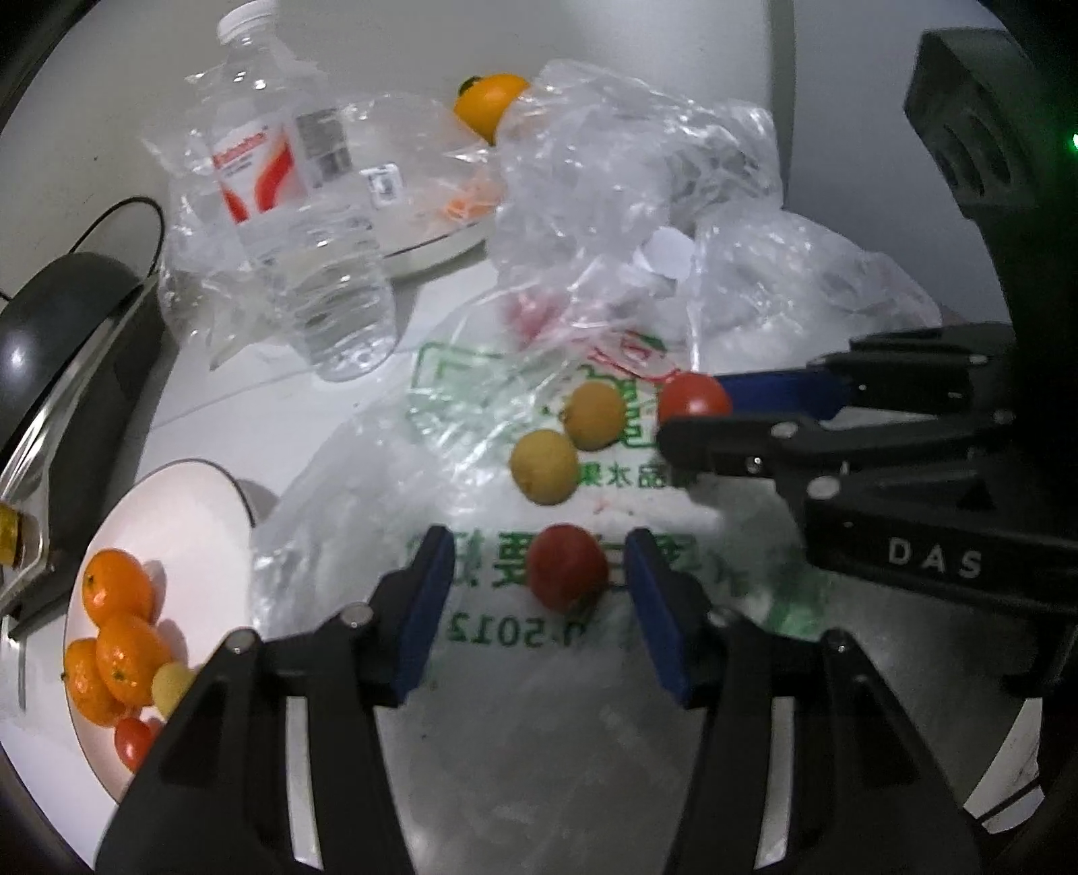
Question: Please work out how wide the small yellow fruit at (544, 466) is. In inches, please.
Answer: 1.0 inches

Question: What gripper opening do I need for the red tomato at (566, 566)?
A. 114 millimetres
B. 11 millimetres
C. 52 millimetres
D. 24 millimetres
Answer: D. 24 millimetres

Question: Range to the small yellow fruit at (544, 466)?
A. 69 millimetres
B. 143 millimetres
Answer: B. 143 millimetres

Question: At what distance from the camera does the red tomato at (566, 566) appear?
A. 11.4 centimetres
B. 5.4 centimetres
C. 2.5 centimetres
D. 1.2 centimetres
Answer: A. 11.4 centimetres

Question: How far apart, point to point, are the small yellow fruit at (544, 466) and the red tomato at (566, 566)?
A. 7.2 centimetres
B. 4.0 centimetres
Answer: B. 4.0 centimetres

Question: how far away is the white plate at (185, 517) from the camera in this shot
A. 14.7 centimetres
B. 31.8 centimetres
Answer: A. 14.7 centimetres

